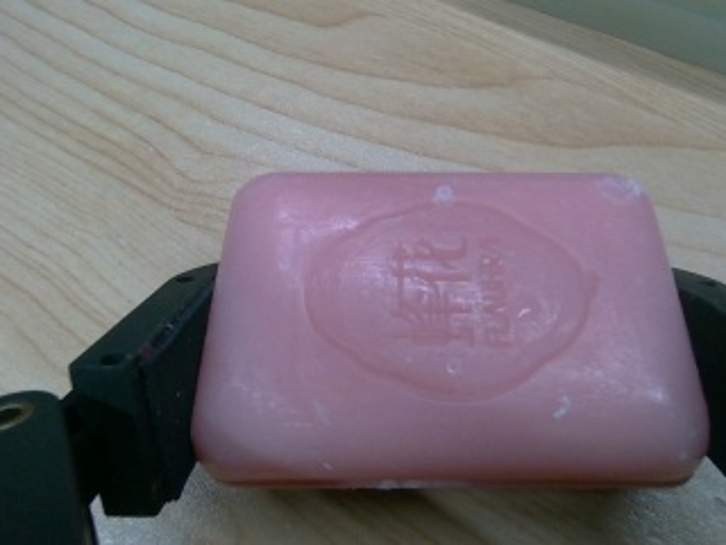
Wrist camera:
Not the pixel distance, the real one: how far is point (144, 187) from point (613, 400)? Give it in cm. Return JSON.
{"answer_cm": 11.3}

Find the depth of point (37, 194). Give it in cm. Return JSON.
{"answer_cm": 12.5}

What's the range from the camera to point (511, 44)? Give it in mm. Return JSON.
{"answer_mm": 139}

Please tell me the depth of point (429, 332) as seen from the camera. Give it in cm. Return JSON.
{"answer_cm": 6.8}

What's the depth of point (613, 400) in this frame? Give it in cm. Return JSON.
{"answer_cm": 6.3}

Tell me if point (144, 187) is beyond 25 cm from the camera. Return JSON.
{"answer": false}

